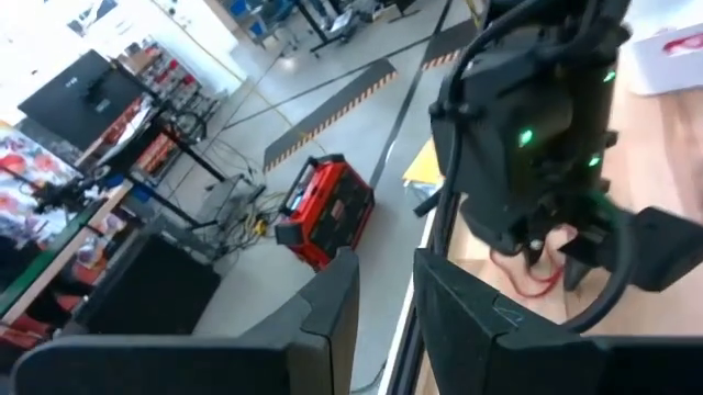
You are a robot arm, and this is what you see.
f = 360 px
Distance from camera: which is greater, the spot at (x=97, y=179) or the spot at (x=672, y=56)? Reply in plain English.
Probably the spot at (x=97, y=179).
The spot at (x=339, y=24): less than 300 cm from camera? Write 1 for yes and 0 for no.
0
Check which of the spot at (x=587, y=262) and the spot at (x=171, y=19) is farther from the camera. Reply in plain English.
The spot at (x=171, y=19), it's more distant.
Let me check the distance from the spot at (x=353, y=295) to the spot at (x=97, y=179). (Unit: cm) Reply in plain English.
Estimated: 299.5 cm.
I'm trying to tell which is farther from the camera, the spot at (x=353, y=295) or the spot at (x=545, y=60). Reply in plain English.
The spot at (x=545, y=60) sits farther back.
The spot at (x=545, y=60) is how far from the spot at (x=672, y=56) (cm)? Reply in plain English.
Around 28.4 cm, point to point.
